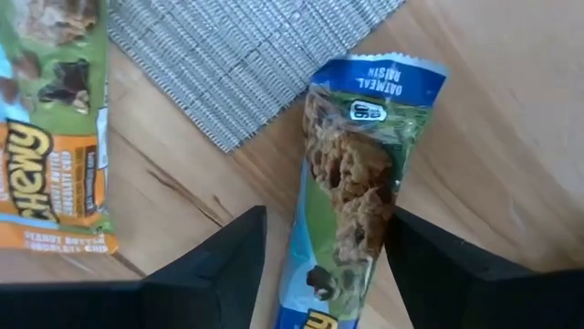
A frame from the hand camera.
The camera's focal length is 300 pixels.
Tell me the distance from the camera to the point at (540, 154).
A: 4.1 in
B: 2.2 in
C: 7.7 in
A: 4.1 in

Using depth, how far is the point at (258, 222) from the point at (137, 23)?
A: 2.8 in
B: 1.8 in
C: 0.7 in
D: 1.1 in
A: 2.8 in

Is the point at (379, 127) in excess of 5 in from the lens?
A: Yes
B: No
B: No

